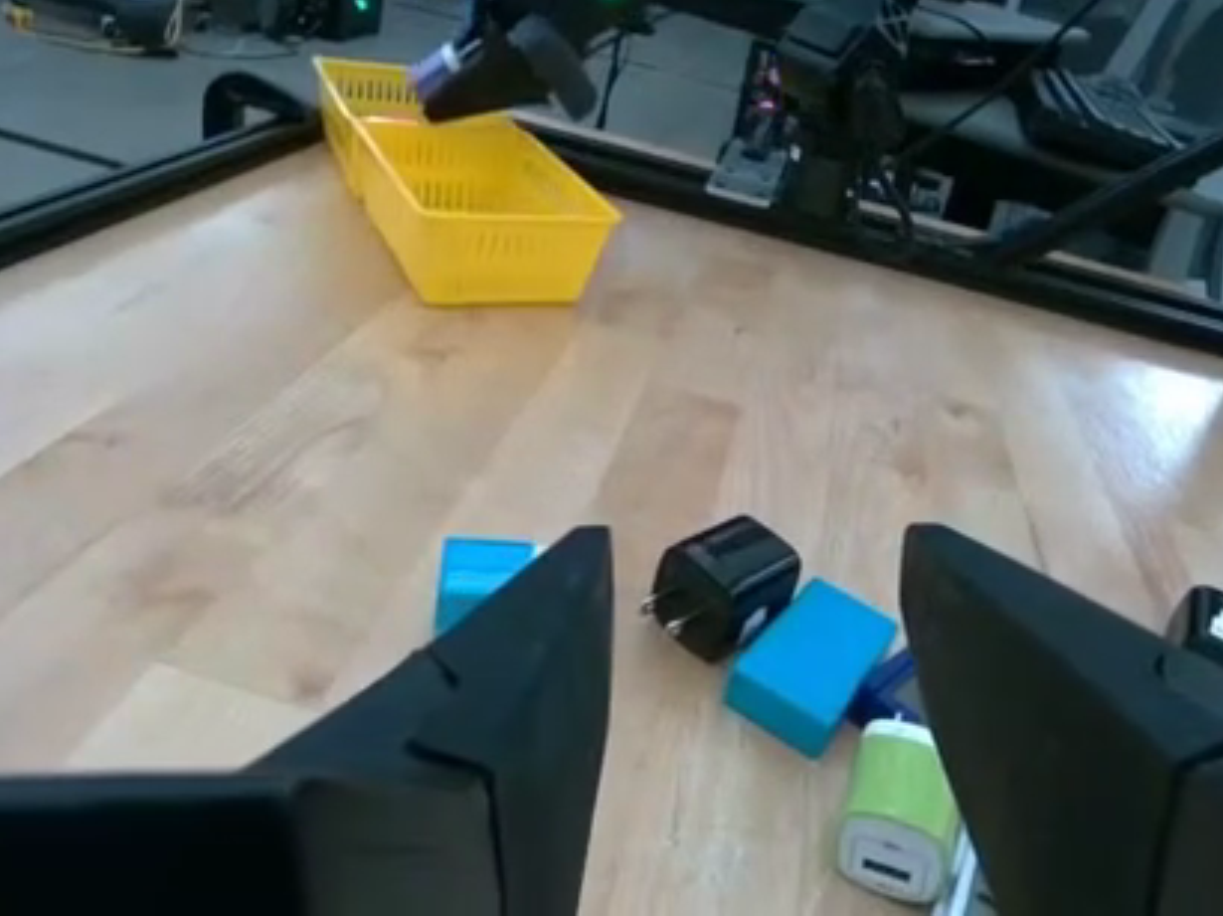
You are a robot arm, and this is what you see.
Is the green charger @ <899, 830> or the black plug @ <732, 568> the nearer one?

Closer: the green charger

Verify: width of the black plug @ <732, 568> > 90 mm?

no

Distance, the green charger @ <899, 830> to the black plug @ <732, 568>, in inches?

~3.8 in

